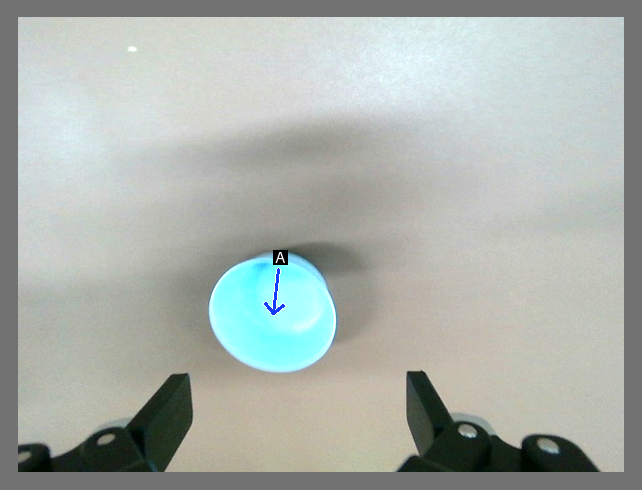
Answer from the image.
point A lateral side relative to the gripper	Left.
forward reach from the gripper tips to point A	231 mm.
